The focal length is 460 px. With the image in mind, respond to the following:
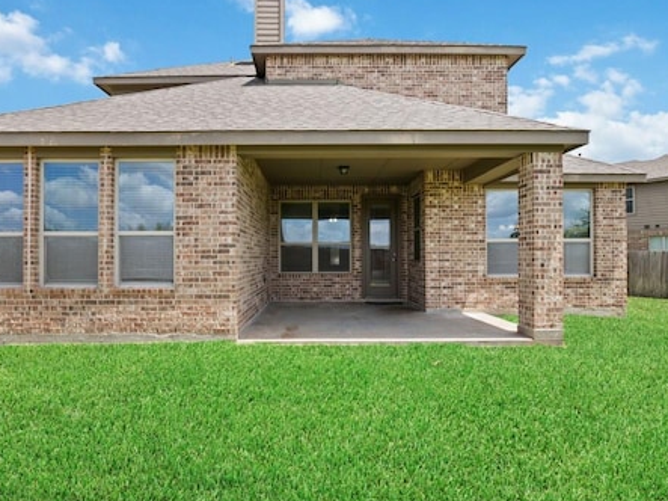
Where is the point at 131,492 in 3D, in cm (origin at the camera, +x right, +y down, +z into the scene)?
(-123, 147, 270)

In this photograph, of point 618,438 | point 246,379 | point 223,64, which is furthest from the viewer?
point 223,64

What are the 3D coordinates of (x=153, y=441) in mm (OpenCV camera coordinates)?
(-1384, 1453, 3402)

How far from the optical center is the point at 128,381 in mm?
4809

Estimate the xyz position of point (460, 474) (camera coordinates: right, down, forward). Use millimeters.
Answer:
(820, 1468, 3065)

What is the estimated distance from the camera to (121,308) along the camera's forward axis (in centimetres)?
674

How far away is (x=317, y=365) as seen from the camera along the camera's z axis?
18.0 ft

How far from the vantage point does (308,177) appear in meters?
11.0

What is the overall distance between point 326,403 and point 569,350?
407cm

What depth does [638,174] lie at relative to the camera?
35.4ft

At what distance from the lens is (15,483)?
108 inches

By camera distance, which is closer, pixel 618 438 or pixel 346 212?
pixel 618 438

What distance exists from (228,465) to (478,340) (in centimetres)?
489

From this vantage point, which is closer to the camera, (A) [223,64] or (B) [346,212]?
(B) [346,212]

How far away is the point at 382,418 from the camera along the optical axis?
395 centimetres

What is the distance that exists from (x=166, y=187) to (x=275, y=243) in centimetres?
510

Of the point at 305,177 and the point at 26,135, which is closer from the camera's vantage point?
the point at 26,135

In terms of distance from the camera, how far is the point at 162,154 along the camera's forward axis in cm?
686

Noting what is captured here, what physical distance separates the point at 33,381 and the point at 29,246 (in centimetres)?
274

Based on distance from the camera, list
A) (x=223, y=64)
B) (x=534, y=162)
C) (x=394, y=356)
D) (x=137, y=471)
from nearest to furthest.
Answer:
(x=137, y=471), (x=394, y=356), (x=534, y=162), (x=223, y=64)

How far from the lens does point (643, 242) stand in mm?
24350

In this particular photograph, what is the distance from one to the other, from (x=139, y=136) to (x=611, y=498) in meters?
6.62

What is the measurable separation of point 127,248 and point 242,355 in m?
2.60
